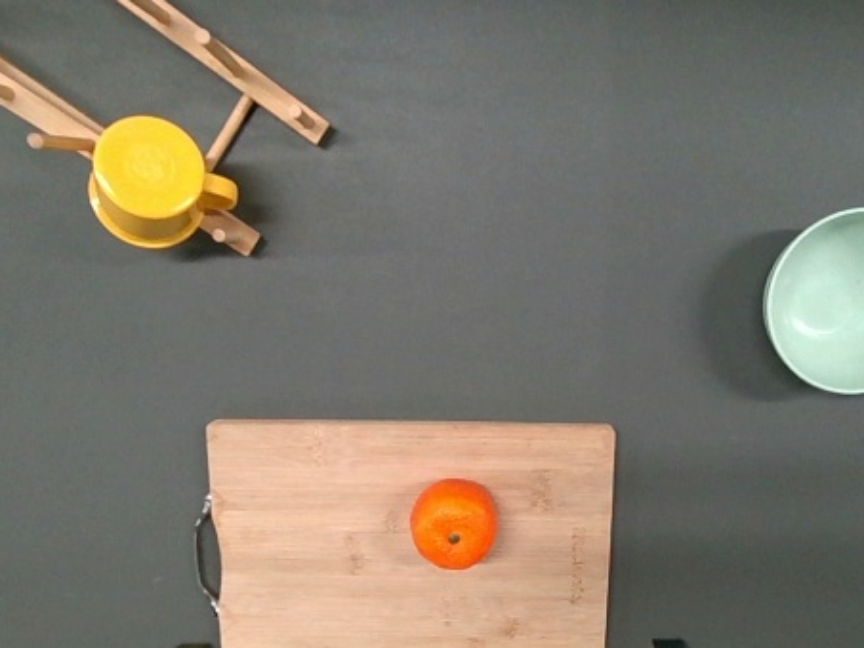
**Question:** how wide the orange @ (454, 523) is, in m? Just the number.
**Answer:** 0.066

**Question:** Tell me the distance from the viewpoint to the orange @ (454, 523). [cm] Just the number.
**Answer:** 55.1

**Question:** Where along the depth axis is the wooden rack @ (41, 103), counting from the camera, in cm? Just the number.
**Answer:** 51.0

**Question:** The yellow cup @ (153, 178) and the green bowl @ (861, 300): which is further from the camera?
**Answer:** green bowl

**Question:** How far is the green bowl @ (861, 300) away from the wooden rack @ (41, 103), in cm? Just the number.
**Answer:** 62.0

